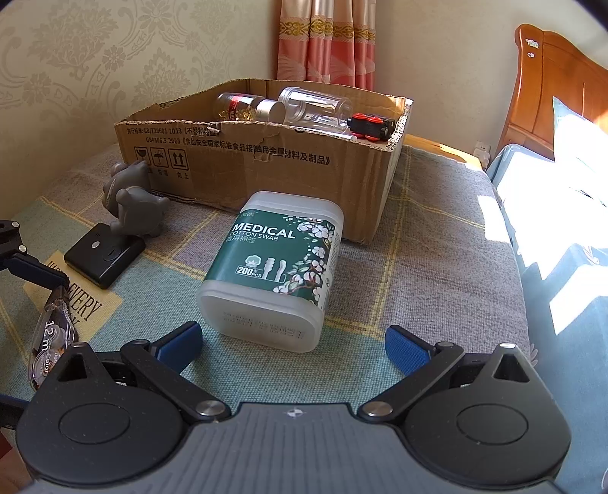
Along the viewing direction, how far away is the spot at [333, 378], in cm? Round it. around 14 centimetres
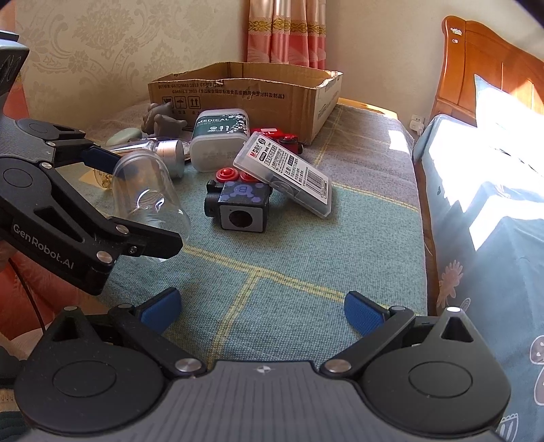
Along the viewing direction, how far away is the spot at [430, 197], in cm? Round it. around 90 centimetres
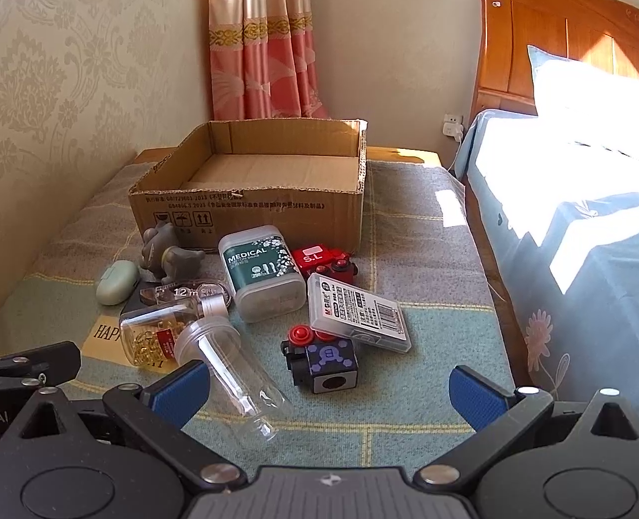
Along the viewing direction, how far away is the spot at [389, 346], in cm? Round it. around 29 centimetres
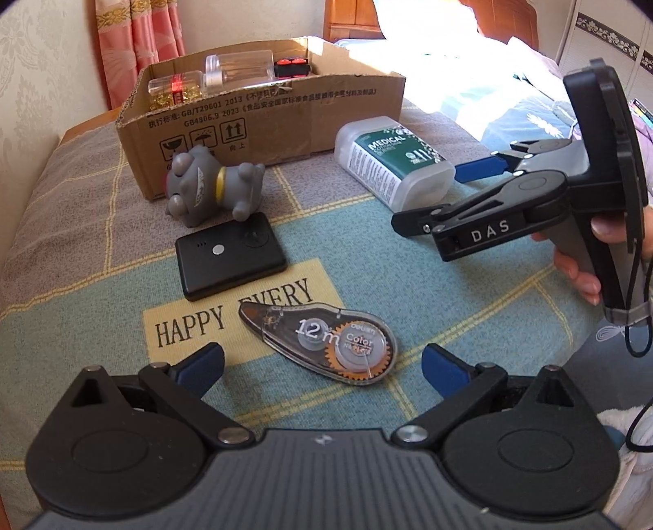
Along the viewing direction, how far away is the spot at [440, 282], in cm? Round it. around 19 centimetres
